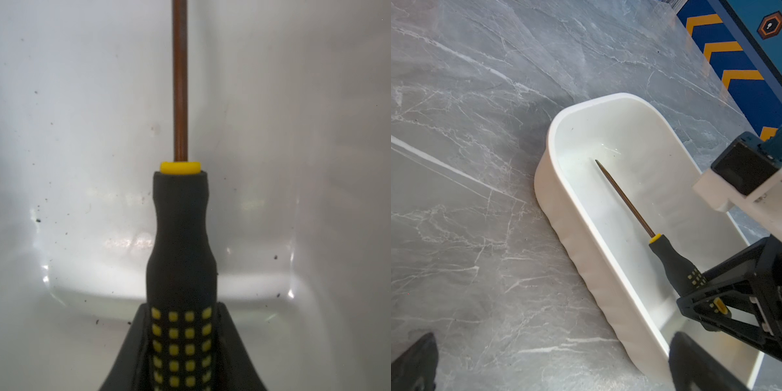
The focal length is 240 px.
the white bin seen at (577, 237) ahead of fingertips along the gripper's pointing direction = 10.0 centimeters
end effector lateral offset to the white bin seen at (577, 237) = Right 1.7 centimeters
